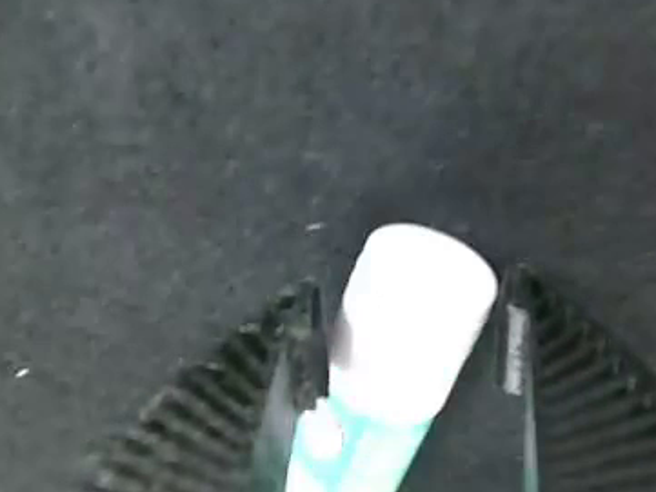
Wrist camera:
Prompt: So how far away from us is the white cap at (411, 287) in this picture? Give it in cm. Digits only.
Response: 11.9

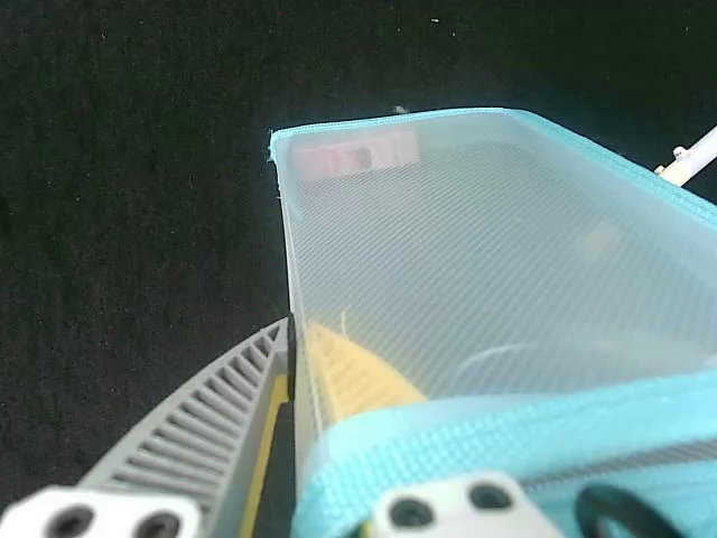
Prompt: So how far away from us is the point at (419, 107) in this picture? Give it in cm. Digits only.
Response: 24.5

